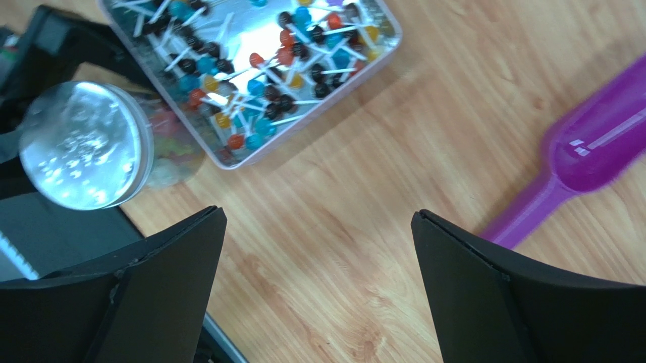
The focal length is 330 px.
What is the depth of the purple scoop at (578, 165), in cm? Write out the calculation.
Actual size ≈ 5.7 cm
Edges: (550, 128), (596, 189)
Size in pixels = √((596 - 550)² + (189 - 128)²) = 76 px
Distance = focal length · actual size / size in pixels = 330 · 5.7 / 76 = 24.8 cm
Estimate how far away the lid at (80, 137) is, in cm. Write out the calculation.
Actual size ≈ 7.7 cm
Edges: (80, 81), (80, 209)
Size in pixels = 209 - 81 = 128 px
Distance = focal length · actual size / size in pixels = 330 · 7.7 / 128 = 19.9 cm
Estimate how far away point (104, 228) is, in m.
0.323
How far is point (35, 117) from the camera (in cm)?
20.0
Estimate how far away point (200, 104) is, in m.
0.286
